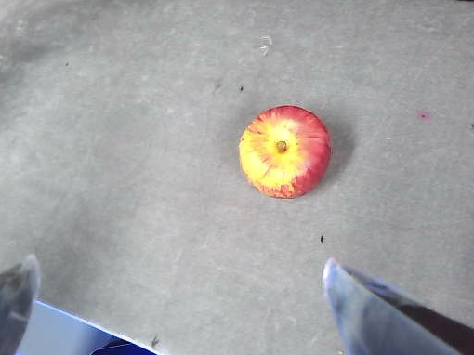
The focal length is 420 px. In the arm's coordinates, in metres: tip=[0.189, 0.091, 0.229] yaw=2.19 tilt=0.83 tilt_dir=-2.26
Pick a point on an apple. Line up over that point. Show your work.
Apple: pixel (286, 151)
Where the gripper would land: (259, 335)
Offset right in the image ≈ 0.036 m
Offset up in the image ≈ 0.124 m
Image right, in the arm's axes = (cos(yaw), sin(yaw)) = (cos(2.19), sin(2.19)) = (-0.580, 0.814)
Image up, in the arm's axes = (-sin(yaw), cos(yaw)) = (-0.814, -0.580)
Move = offset right * image right + offset up * image up = 0.036 * (-0.580, 0.814) + 0.124 * (-0.814, -0.580) = (-0.122, -0.043) m
Target = tip + move = (0.189, 0.091) + (-0.122, -0.043) = (0.067, 0.048) m
Length of the move = sqrt((-0.122)^2 + (-0.043)^2) = 0.129 m
Lined up before moving (within 0.02 m)? 0.129 >= 0.02, so no
